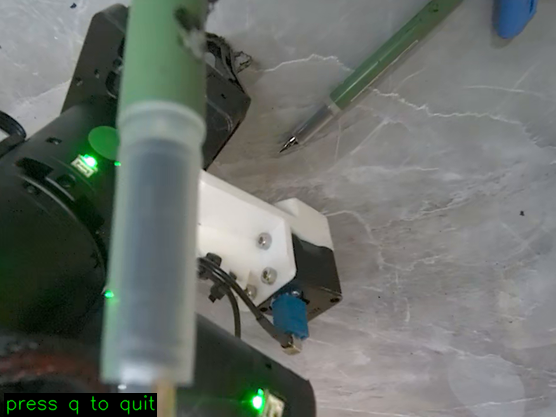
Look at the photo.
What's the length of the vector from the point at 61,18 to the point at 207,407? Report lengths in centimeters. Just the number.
23.9
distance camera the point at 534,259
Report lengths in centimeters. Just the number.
34.9
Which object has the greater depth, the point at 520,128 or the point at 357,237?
point at 357,237
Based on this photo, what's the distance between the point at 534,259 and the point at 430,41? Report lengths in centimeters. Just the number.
17.4
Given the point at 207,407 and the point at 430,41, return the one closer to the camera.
point at 207,407
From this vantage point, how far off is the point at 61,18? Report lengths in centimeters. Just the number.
24.2
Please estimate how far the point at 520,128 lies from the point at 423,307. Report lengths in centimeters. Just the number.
14.6
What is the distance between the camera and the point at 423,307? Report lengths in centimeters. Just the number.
37.6
